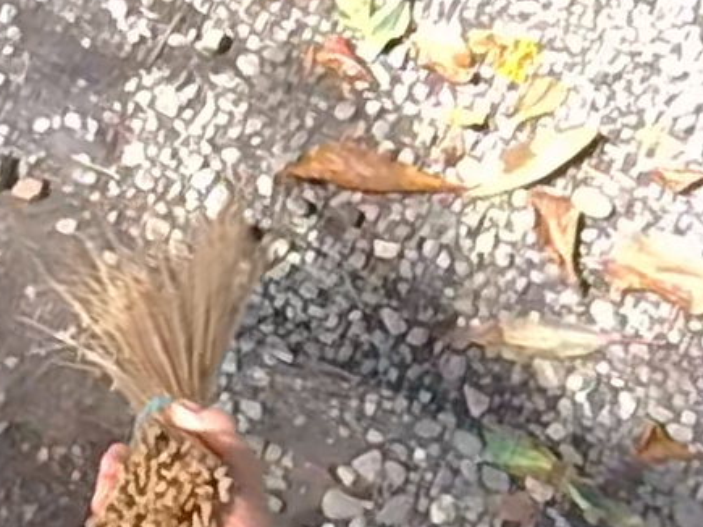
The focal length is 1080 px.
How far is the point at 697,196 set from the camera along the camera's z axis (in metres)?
1.42

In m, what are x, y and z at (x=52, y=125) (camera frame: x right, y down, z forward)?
(-0.385, -0.178, 1.366)

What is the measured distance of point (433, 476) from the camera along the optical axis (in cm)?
128.8

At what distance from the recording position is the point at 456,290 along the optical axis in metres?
1.35

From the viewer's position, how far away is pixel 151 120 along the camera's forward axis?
4.525ft

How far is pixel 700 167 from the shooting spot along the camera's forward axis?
143.5cm

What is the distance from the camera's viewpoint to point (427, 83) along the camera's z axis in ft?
4.68

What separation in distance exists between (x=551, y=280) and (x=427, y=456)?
0.27 meters

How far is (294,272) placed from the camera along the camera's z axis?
1340mm

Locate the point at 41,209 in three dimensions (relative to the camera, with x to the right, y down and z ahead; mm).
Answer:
(-392, -69, 1338)

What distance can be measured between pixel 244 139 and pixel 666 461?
2.129 ft

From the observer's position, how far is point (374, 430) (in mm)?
1296

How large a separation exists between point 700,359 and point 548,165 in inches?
11.91

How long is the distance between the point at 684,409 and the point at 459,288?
0.995ft

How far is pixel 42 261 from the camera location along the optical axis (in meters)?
1.31

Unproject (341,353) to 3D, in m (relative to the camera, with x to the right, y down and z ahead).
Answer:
(-0.013, 0.109, 1.320)

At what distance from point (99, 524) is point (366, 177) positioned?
0.90 m

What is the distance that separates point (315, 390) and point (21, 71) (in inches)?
22.31
